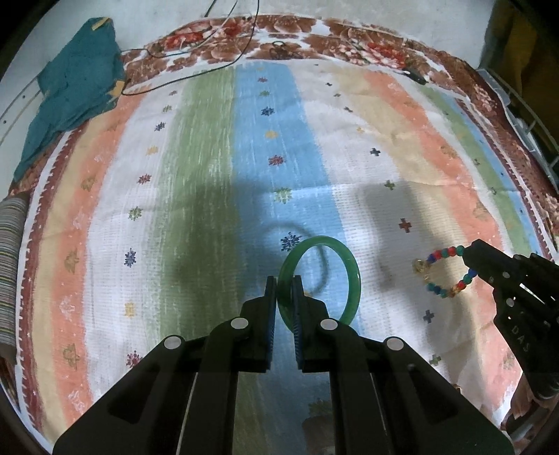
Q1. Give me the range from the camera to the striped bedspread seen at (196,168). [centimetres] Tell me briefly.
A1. I'd say 25.8 cm.

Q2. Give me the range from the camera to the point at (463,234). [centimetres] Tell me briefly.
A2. I'd say 23.4 cm.

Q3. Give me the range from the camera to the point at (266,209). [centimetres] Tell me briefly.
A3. I'd say 23.8 cm.

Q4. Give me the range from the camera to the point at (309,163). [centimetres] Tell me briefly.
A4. I'd say 26.6 cm.

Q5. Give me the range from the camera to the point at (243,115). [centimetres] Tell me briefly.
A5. I'd say 30.6 cm.

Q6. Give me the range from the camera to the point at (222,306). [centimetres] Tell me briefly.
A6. I'd say 19.0 cm.

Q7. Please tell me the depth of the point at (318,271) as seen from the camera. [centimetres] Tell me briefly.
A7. About 21.1 cm from the camera.

